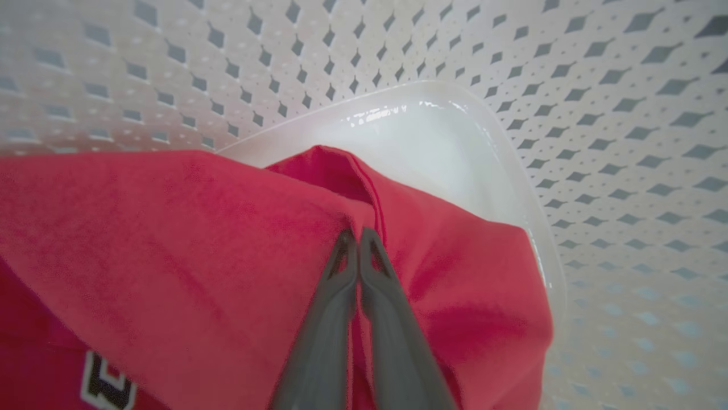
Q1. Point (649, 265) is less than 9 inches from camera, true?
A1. Yes

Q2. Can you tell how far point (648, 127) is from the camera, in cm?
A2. 9.3 centimeters

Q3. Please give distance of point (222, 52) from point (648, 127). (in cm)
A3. 14.3 centimeters

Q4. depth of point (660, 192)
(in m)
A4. 0.099 meters

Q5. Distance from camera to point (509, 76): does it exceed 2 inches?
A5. Yes

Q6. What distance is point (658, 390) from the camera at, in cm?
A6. 10.3 centimeters

